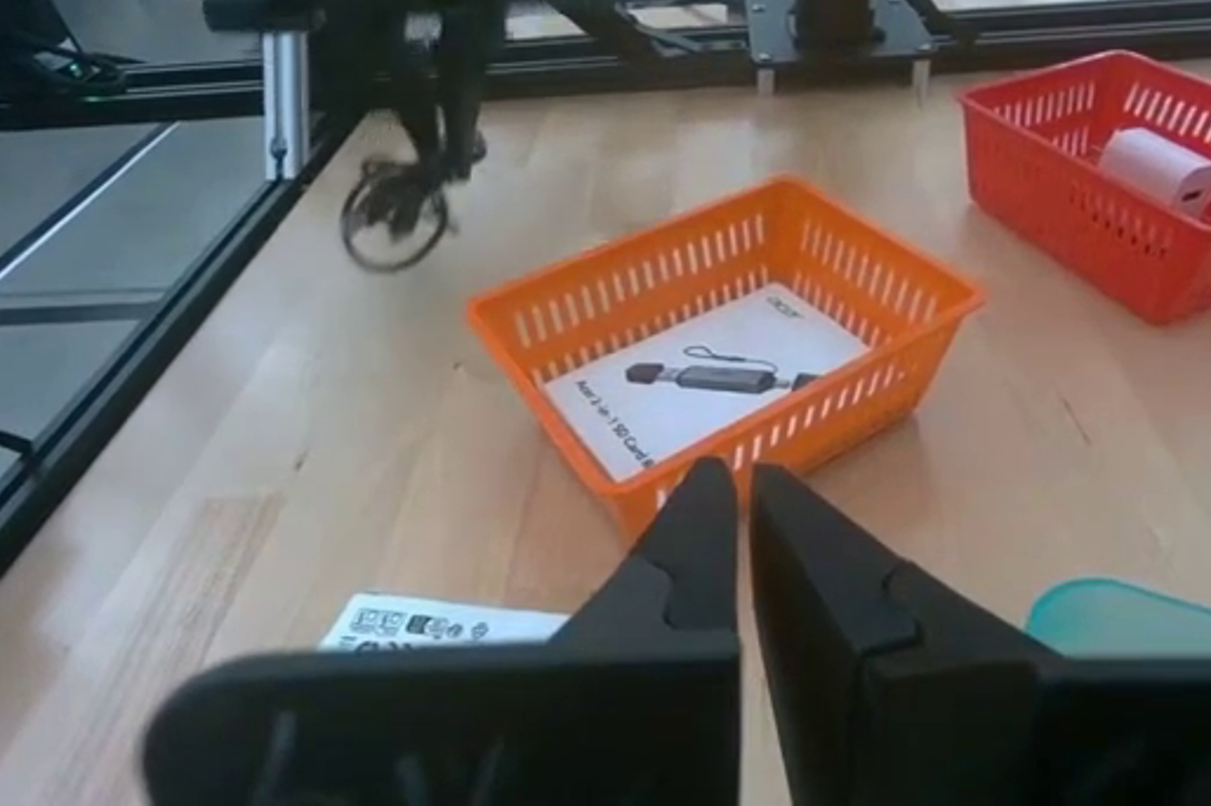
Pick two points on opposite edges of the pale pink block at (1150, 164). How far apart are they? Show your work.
Physical size ≈ 5.0 cm
Edge pixels: (1109, 144), (1210, 194)
Size in pixels = √((1210 − 1109)² + (194 − 144)²) = 113 px
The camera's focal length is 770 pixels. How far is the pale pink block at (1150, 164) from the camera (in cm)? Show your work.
Distance = focal length × physical size / size in pixels = 770 × 5.0 / 113 = 34.1 cm
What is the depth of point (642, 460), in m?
0.269
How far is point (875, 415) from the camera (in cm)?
27.7
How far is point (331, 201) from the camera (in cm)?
46.4
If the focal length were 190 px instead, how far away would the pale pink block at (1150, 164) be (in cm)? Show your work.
Distance = focal length × physical size / size in pixels = 190 × 5.0 / 113 = 8.4 cm
